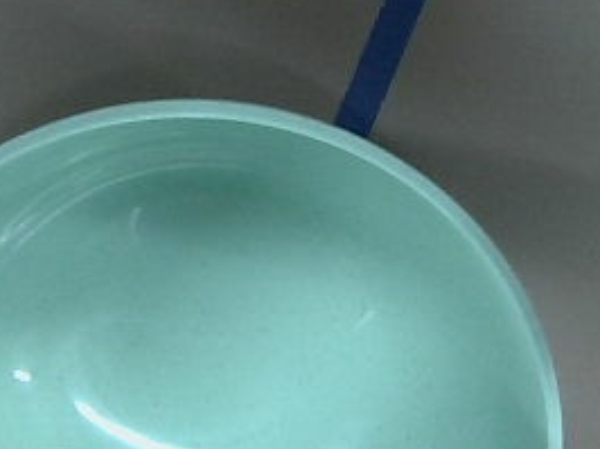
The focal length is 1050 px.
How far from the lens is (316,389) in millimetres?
274

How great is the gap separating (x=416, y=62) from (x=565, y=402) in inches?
4.06

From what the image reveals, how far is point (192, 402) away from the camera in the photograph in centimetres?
27.4

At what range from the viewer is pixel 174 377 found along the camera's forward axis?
0.892 ft

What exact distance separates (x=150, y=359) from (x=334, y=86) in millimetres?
83

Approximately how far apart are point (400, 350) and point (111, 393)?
0.073 m

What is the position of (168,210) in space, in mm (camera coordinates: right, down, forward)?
(-33, -3, 260)

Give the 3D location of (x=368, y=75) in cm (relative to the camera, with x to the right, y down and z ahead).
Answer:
(1.7, -3.8, 26.3)

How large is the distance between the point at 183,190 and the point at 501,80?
85mm

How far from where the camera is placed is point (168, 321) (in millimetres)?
268

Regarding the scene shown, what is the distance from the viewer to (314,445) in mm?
277

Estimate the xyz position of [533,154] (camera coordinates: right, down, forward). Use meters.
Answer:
(0.061, -0.018, 0.271)

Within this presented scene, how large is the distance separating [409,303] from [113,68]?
9.4cm

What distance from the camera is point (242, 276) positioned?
0.266 meters

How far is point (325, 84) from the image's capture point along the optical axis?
0.264m

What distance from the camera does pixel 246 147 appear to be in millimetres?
246

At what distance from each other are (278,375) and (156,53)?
0.088m

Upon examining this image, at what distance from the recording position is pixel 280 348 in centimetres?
27.2
